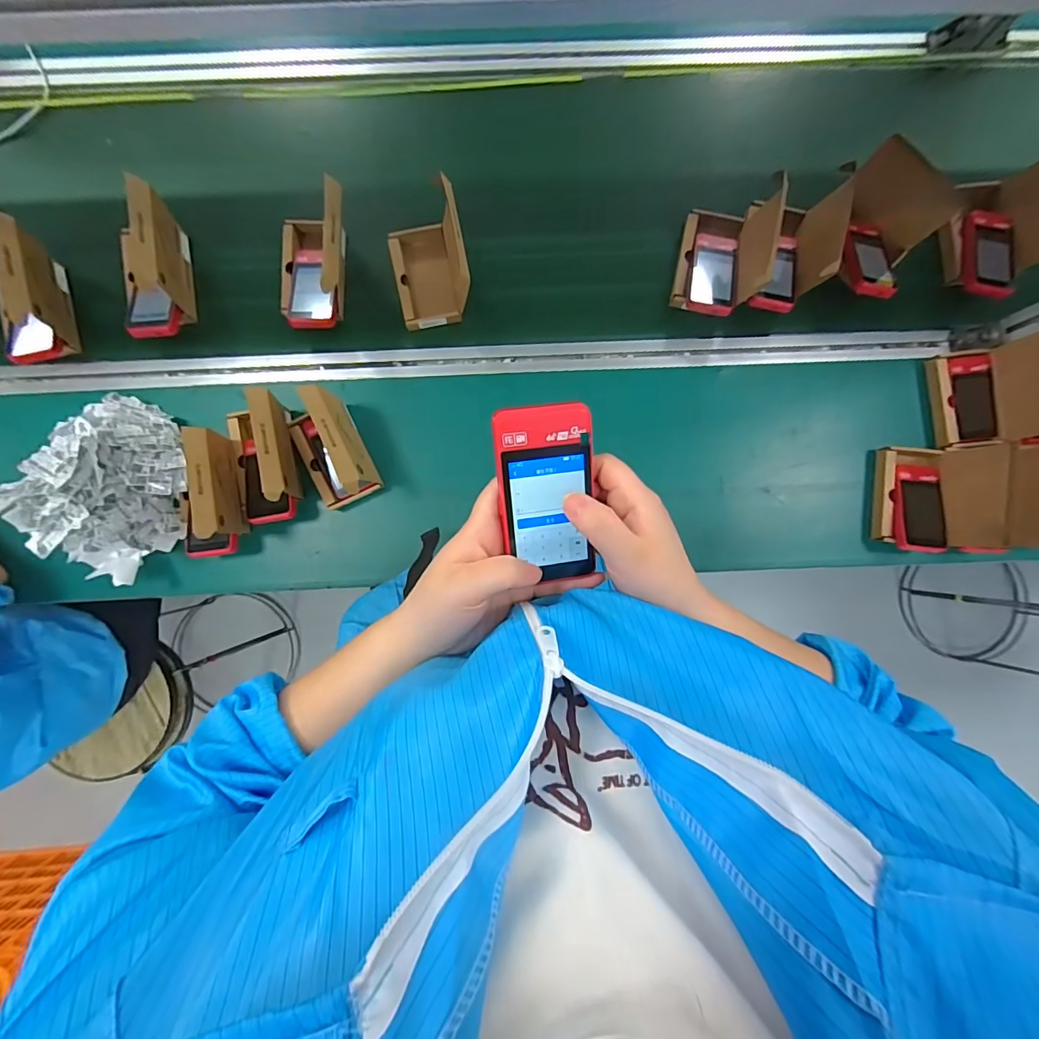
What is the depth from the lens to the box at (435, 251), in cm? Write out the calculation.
Opposite edges: (439, 176), (465, 308)
Physical size across the view ≈ 18.6 cm
Size in the image = √((465 − 439)² + (308 − 176)²) = 135 px
Focal length ≈ 480 px
Depth = focal length × physical size / size in the image = 480 × 18.6 / 135 = 66.1 cm
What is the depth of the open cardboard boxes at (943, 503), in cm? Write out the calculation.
Opposite edges: (871, 496), (1038, 496)
Physical size across the view ≈ 23.2 cm
Size in the image = 1038 − 871 = 167 px
Depth = focal length × physical size / size in the image = 480 × 23.2 / 167 = 66.7 cm
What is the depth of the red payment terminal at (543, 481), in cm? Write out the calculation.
Opposite edges: (539, 405), (555, 581)
Physical size across the view ≈ 11.8 cm
Size in the image = √((555 − 539)² + (581 − 405)²) = 177 px
Depth = focal length × physical size / size in the image = 480 × 11.8 / 177 = 32.0 cm
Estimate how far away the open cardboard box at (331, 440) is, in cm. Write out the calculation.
Opposite edges: (300, 386), (357, 500)
Physical size across the view ≈ 16.8 cm
Size in the image = √((357 − 300)² + (500 − 386)²) = 127 px
Depth = focal length × physical size / size in the image = 480 × 16.8 / 127 = 63.5 cm
